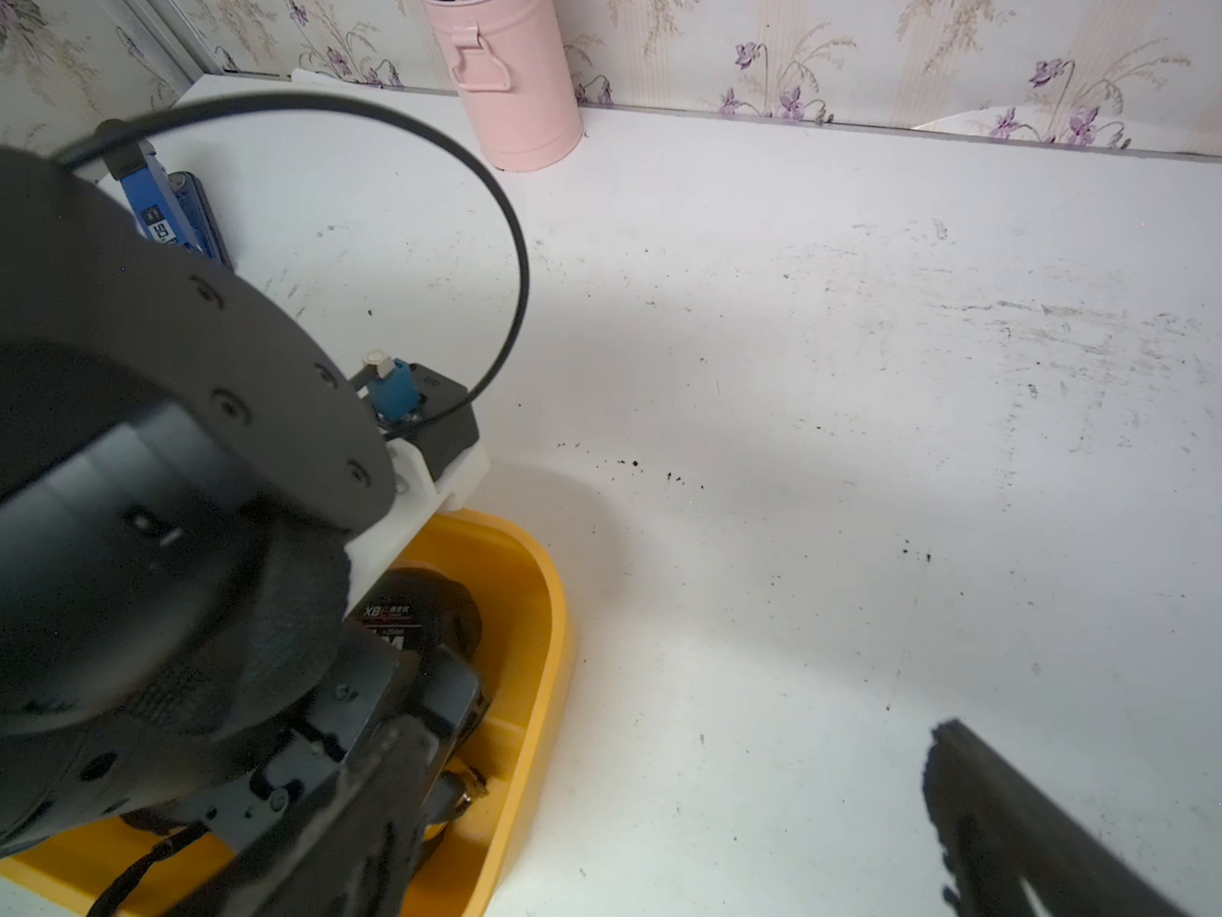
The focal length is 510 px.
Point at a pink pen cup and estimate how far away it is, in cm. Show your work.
Location: (500, 40)
Edges: (457, 90), (566, 64)
Size in pixels = √((566 − 457)² + (90 − 64)²) = 112 px
Physical size ≈ 8.6 cm
Depth = focal length × physical size ÷ size in pixels = 510 × 8.6 ÷ 112 = 39.2 cm
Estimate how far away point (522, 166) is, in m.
0.437
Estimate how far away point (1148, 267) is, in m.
0.343
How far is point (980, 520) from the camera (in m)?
0.280
